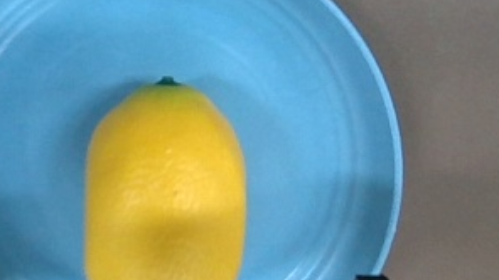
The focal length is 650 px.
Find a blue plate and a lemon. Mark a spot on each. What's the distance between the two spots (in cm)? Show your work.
Blue plate: pixel (101, 10), depth ≈ 25.7 cm
Lemon: pixel (164, 183), depth ≈ 22.0 cm
Difference across the image ≈ 6.6 cm
Depth difference = 25.7 − 22.0 = 3.7 cm
Straight-line distance = √(difference across the image² + depth difference²) = √(6.6² + 3.7²) = 7.6 cm
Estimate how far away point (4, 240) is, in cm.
26.9
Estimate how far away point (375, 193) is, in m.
0.258
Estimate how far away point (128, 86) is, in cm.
26.6
